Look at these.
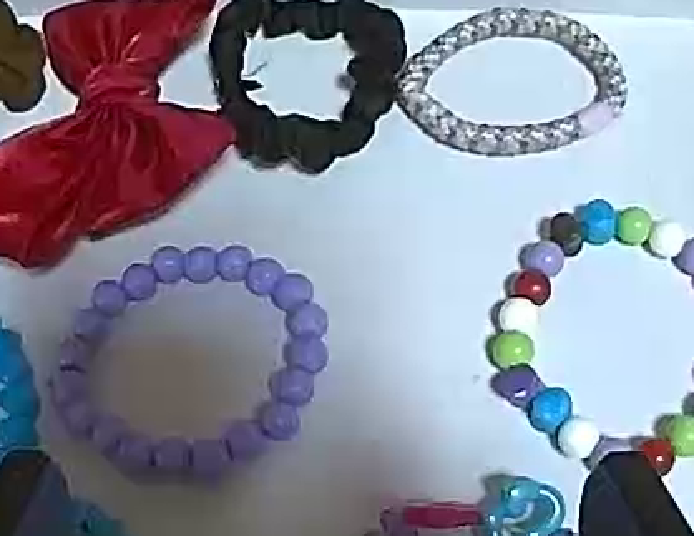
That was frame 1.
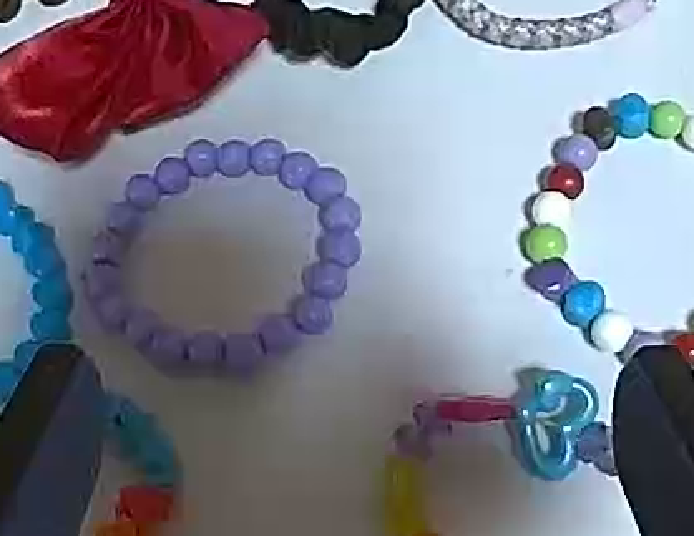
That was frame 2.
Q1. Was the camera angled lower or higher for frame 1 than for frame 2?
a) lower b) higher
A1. b)

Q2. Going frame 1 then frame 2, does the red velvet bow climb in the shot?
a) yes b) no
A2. a)

